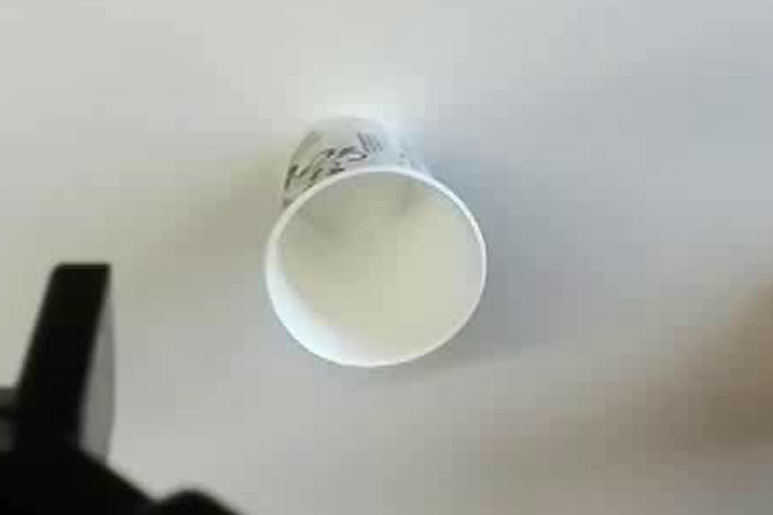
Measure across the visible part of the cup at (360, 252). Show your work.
True size ≈ 8.9 cm
Endpoints: (286, 327), (435, 179)
Size in pixels = √((435 - 286)² + (327 - 179)²) = 210 px
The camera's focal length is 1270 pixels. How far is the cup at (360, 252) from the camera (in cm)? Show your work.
Depth = focal length · true size / size in pixels = 1270 · 8.9 / 210 = 53.8 cm
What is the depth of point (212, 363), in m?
0.65
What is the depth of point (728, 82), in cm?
59.1
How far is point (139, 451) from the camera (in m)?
0.67
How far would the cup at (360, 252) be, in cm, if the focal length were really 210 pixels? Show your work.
Depth = focal length · true size / size in pixels = 210 · 8.9 / 210 = 8.9 cm
